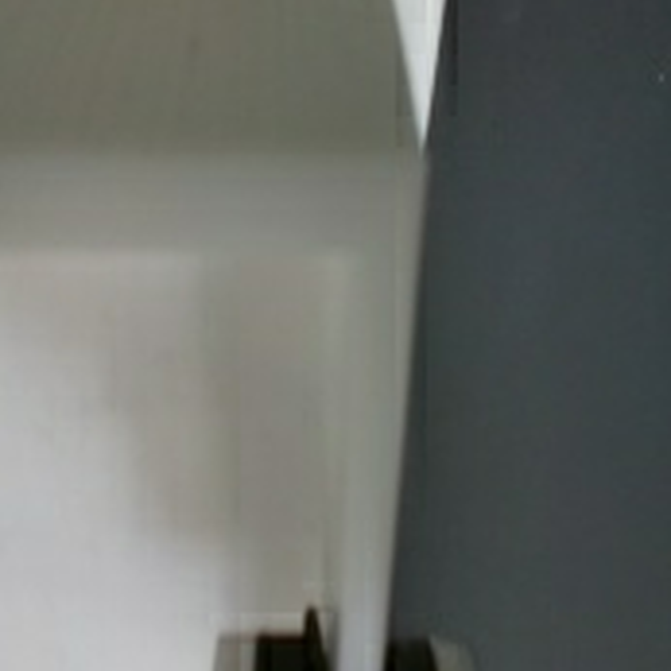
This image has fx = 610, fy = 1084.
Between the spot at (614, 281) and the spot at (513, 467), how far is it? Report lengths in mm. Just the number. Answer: 51
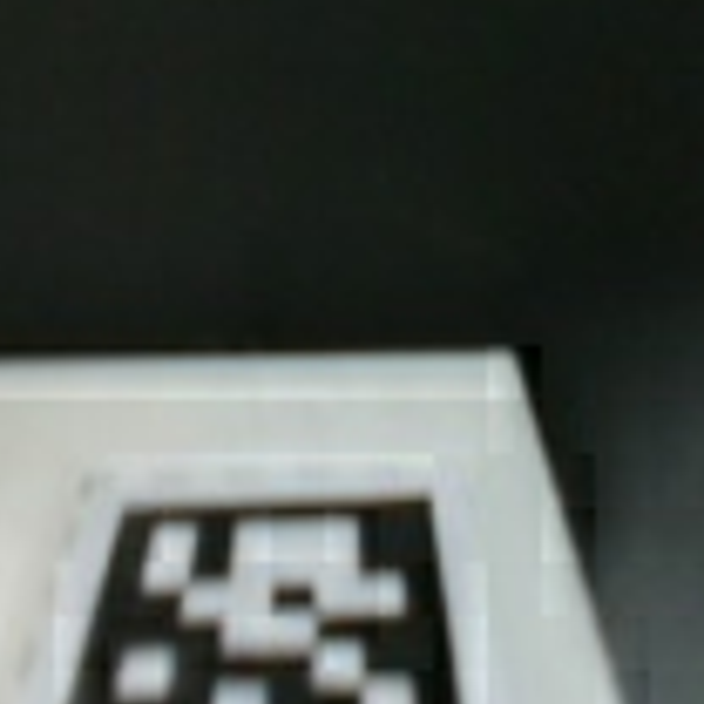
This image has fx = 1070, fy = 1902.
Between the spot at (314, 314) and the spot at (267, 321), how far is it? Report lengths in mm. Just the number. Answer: 4
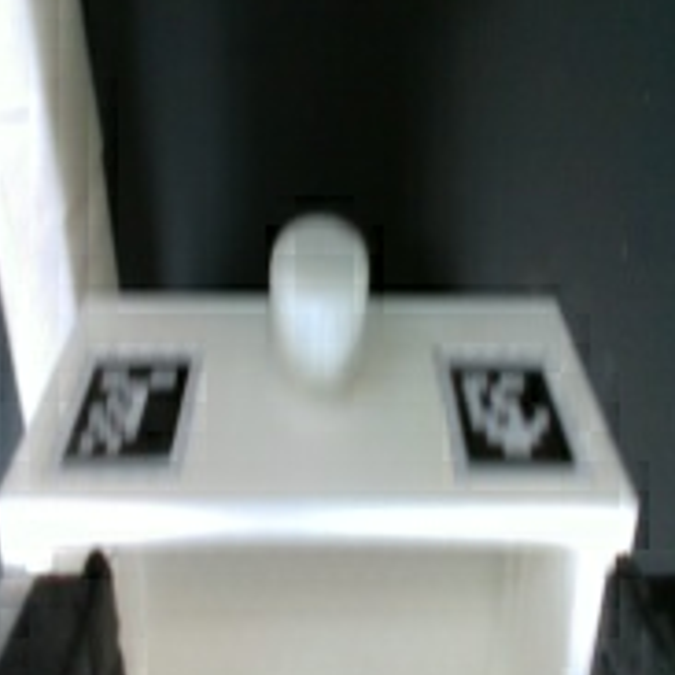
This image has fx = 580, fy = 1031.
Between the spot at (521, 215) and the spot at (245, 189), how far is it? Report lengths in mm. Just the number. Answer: 88
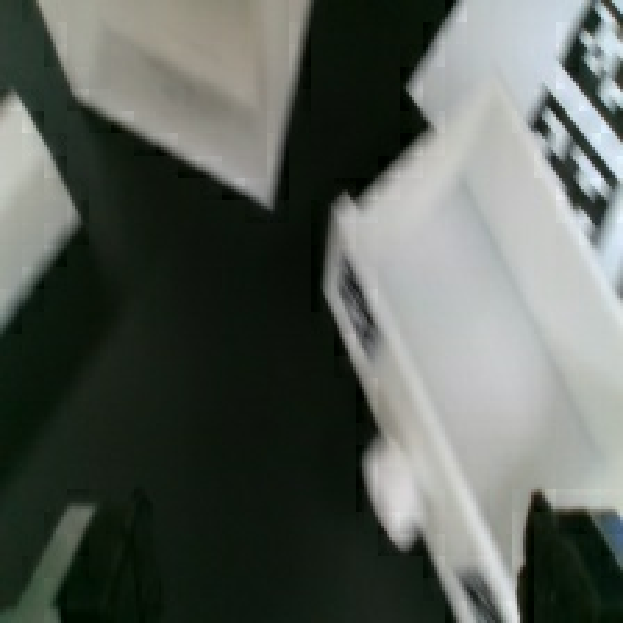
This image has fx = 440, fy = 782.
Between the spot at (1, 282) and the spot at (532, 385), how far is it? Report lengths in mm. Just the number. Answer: 232
